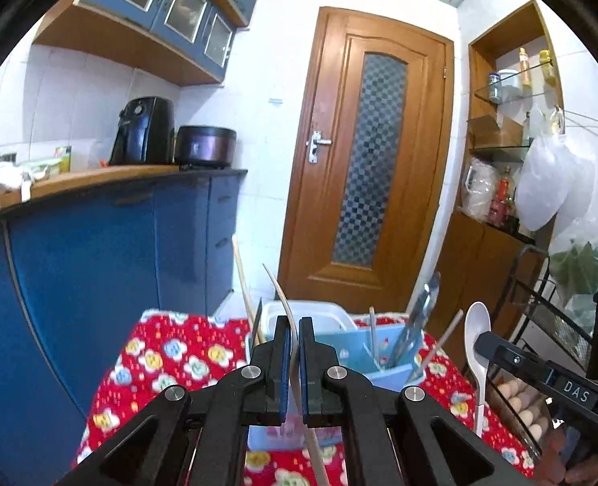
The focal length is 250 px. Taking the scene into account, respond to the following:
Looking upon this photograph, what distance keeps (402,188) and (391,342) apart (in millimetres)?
1216

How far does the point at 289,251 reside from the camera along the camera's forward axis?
1.450 m

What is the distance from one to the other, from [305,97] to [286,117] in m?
0.157

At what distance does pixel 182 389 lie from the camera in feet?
0.211

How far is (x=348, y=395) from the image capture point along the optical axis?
66 mm

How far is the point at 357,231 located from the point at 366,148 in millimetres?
475

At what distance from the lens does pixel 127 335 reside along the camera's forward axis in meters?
0.553

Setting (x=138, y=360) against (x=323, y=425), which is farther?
(x=138, y=360)

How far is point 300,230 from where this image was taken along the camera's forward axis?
1.406m

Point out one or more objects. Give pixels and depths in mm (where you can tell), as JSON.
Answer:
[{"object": "wooden door", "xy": [370, 177], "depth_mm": 1298}, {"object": "light blue utensil box", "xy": [358, 355], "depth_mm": 250}, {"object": "red smiley-print cloth", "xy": [162, 361], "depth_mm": 299}, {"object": "wire rack", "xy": [550, 305]}, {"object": "thin beige fork", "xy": [280, 293]}]

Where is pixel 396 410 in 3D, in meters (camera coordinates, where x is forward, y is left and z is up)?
(0.061, -0.032, -0.053)

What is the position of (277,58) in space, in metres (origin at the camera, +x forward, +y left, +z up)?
(1.147, 0.120, 1.084)

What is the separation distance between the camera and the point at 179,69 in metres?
0.924

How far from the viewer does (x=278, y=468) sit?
17.0cm

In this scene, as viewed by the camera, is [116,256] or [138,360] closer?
[138,360]

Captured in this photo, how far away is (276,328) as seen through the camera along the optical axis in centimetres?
10.7

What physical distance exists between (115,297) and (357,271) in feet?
4.132

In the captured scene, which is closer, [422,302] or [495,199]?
[422,302]
